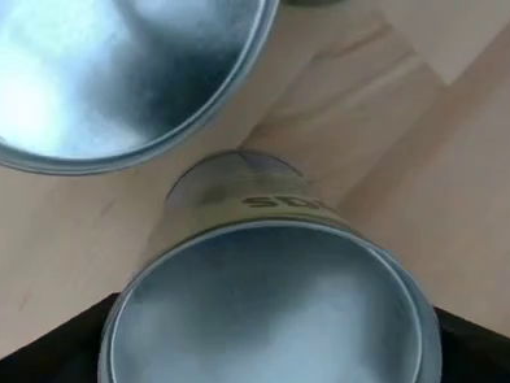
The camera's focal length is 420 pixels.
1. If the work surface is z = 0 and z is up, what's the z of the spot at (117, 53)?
3.9 in
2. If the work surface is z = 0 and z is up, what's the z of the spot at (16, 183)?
0.0 in
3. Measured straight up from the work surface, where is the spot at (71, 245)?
0.0 in
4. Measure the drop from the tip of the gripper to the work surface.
2.6 in
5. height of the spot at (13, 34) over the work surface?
3.9 in
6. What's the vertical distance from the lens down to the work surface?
6.4 in
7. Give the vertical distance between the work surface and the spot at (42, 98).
3.8 in
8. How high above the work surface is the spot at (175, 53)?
3.8 in
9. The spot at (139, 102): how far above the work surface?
3.8 in
